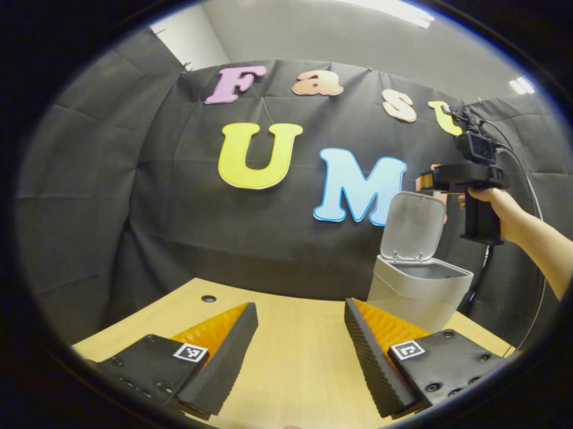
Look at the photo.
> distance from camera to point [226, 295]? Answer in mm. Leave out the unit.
690
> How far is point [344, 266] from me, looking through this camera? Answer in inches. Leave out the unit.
29.6
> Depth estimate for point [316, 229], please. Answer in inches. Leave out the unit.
29.3
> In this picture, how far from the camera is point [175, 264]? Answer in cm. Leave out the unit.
75.7
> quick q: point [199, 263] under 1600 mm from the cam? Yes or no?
yes
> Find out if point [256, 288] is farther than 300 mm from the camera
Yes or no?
yes
